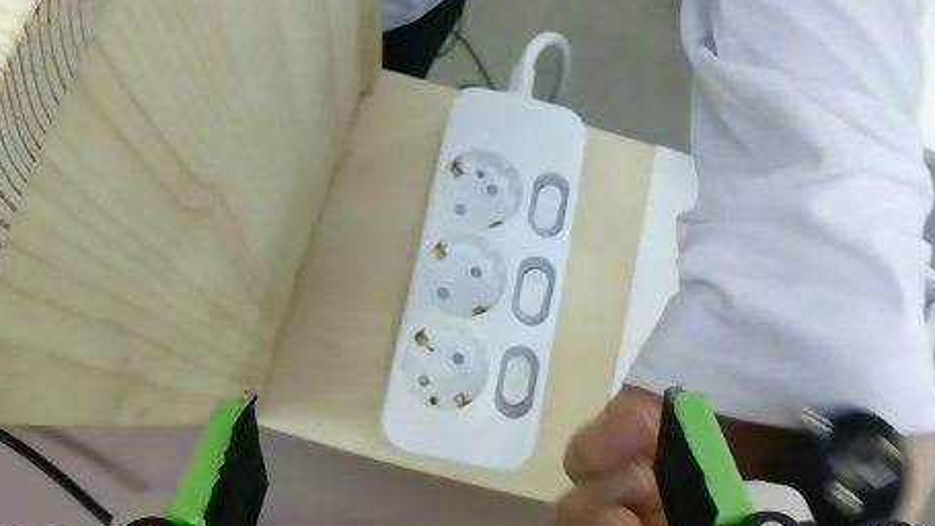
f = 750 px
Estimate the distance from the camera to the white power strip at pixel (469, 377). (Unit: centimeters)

32.0 cm

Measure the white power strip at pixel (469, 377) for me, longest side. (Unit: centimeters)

17.5 cm

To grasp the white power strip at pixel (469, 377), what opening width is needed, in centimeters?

6.8 cm

